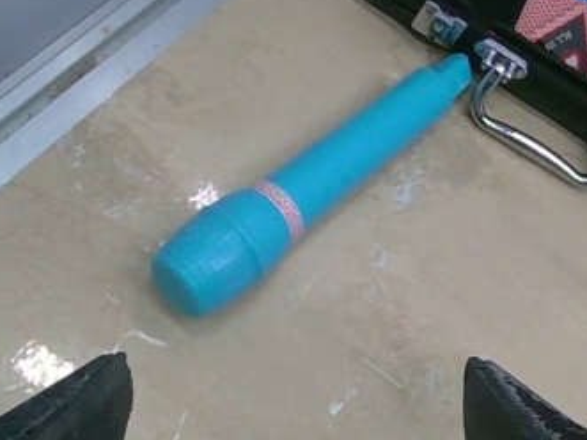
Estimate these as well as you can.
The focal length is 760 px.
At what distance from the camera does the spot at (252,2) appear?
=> 0.459 metres
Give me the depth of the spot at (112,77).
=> 0.431 metres
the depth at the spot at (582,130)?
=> 0.479 metres
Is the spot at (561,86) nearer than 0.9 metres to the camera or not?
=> Yes
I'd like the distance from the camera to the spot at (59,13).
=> 0.428 metres
